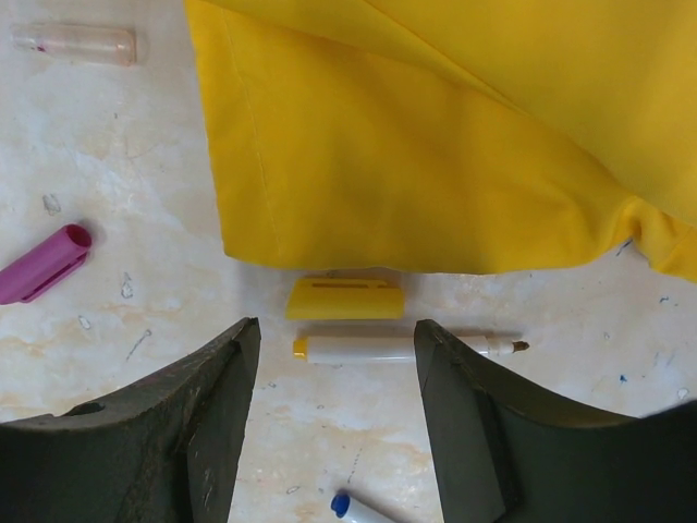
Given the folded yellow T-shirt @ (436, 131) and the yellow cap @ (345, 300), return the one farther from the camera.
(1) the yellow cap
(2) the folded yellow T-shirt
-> 1
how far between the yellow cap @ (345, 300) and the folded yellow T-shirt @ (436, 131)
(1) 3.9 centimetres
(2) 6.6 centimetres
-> 2
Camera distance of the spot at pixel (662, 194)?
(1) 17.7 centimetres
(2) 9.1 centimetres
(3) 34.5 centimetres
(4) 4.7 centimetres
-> 2
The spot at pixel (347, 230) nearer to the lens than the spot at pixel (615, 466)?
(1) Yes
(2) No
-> 2
